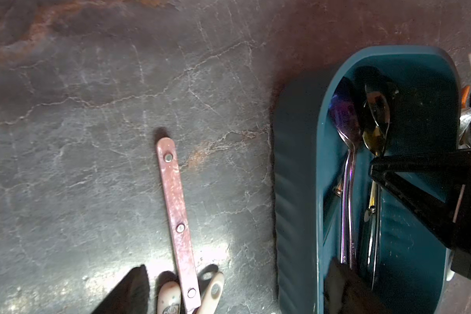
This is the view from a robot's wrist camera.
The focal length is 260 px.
### Is the pink-handled utensil at column 176, row 205 on the gripper's right or left side?
left

### Is the box at column 297, row 205 on the gripper's right or left side?
right

### Along the gripper's forward direction, how far do the fingertips have left to the pink-handled utensil at column 176, row 205? Use inches. Number only.
2.8

